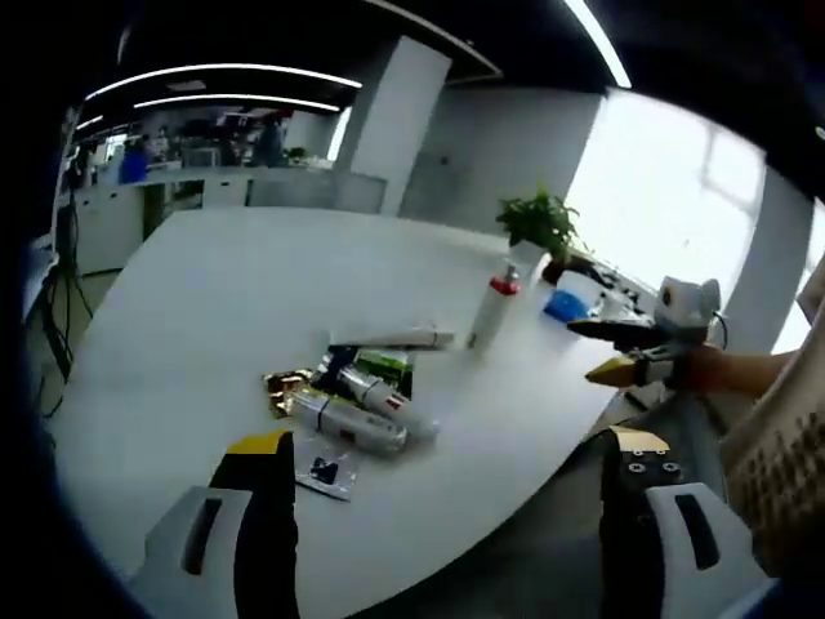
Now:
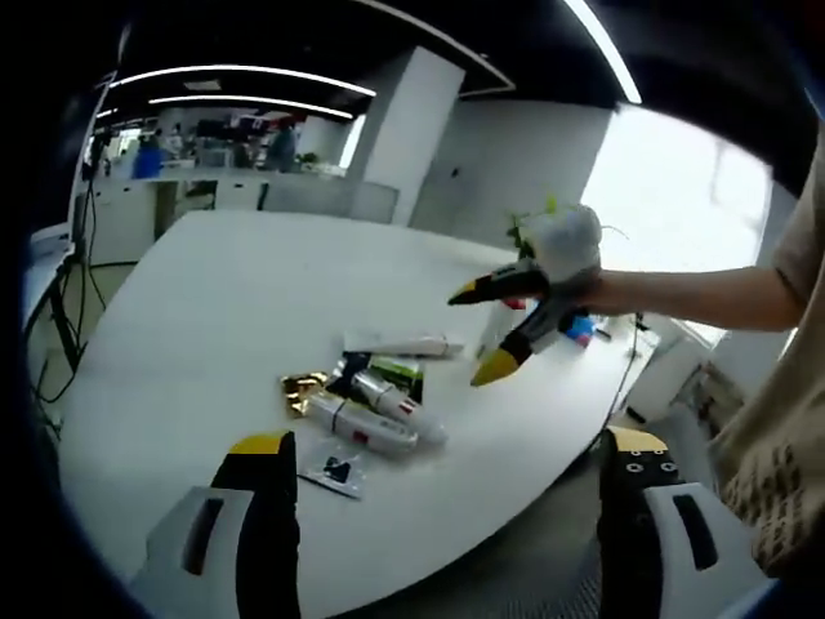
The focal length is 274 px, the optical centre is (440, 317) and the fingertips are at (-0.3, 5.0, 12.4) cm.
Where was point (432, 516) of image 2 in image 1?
[425, 516]
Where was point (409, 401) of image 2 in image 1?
[397, 396]
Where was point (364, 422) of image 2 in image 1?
[350, 419]
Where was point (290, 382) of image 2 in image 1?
[274, 380]
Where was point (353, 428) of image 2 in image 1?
[339, 427]
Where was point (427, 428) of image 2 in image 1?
[416, 424]
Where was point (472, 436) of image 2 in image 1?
[464, 429]
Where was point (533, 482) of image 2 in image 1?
[529, 478]
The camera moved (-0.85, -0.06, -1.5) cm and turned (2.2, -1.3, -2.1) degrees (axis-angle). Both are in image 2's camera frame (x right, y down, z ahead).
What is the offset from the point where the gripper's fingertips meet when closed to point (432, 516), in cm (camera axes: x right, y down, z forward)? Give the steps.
In image 1: (425, 516)
Lens distortion: large, but it mostly cancels out here
With the camera's turn undone = (425, 516) rotated by (-2.2, 1.3, 2.1) degrees = (423, 532)
Shift in y = 532 − 516 = 16 px
Pixels from centre = 532 − 317 = 215 px
Depth = (focal length × move down − pixels from centre × move ahead) / shift = (274 × (-0.06) − 215 × (-1.5)) / 16 = (-16.44 − (-322.5)) / 16 = 306.06 / 16 = 19.1 cm
Right of the camera ≈ -0.7 cm
Down from the camera ≈ 17.3 cm
From the fingertips = (right, down, depth) − fingertips = (-0.7, 17.3, 19.1) − (-0.3, 5.0, 12.4) = (-0.4, 12.3, 6.7) cm
Between the fingers? no
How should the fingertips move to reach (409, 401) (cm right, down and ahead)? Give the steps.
In image 1: (397, 396)
Lens distortion: small
With the camera's turn undone = (397, 396) rotated by (-2.2, 1.3, 2.1) degrees = (400, 406)
Shift in x = 400 − 409 = -9 px, too small to triangulate
Depth ≈ 28.5 cm
Right of the camera ≈ -3.4 cm
Down from the camera ≈ 9.2 cm
From the fingertips = (right, down, depth) − fingertips = (-3.4, 9.2, 28.5) − (-0.3, 5.0, 12.4) = (-3.1, 4.2, 16.1) cm
Between the fingers? no
